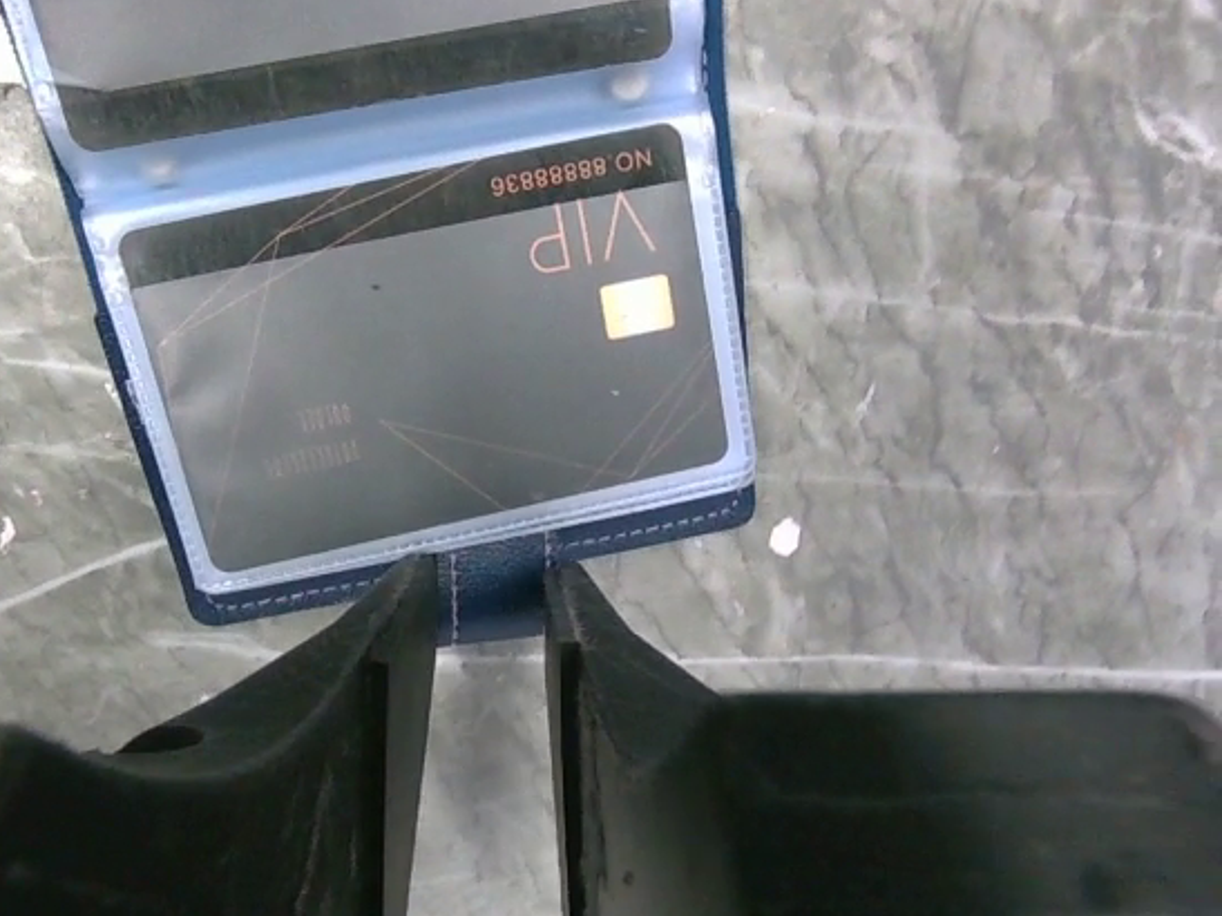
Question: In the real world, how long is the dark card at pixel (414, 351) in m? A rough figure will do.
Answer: 0.08

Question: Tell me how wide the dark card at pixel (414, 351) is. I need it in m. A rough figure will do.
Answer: 0.05

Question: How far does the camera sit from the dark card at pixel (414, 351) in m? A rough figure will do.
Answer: 0.13

